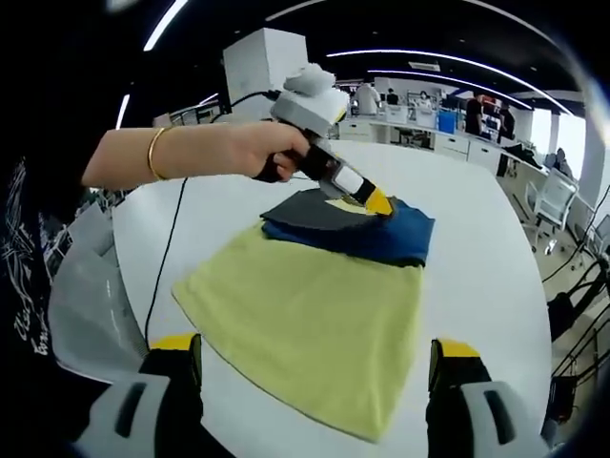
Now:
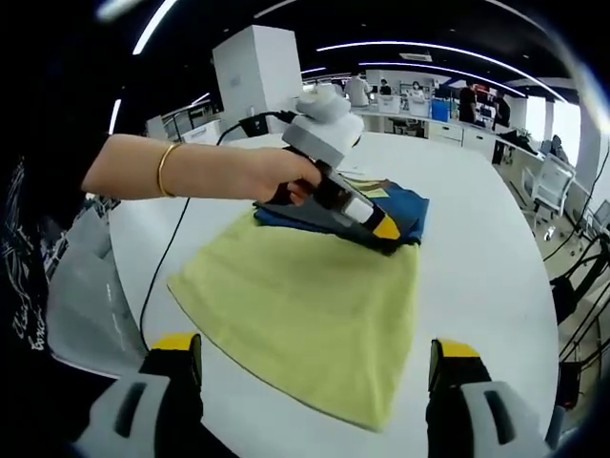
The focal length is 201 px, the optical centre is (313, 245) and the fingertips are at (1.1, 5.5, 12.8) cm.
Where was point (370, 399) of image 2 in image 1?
[371, 413]
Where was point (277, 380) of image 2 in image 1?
[283, 394]
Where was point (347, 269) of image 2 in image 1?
[353, 286]
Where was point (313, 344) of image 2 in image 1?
[318, 360]
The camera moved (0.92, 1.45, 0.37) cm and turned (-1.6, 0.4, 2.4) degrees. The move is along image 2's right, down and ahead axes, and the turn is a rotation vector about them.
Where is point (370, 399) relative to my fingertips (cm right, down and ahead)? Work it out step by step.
Match in image 1: (371, 413)
Lens distortion: too large to triangulate
Estimated depth ≈ 13.4 cm
Right of the camera ≈ 5.1 cm
Down from the camera ≈ 13.7 cm
Offset = (right, down, depth) - fingertips = (5.1, 13.7, 13.4) - (1.1, 5.5, 12.8) = (4.0, 8.2, 0.6) cm
If I closed now, would that point be between the fingertips? no
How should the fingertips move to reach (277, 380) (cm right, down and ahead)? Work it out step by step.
Match in image 1: (283, 394)
Lens distortion: too large to triangulate
Estimated depth ≈ 15.9 cm
Right of the camera ≈ -3.4 cm
Down from the camera ≈ 12.9 cm
Offset = (right, down, depth) - fingertips = (-3.4, 12.9, 15.9) - (1.1, 5.5, 12.8) = (-4.5, 7.4, 3.1) cm
If I closed now, would that point be between the fingertips? no
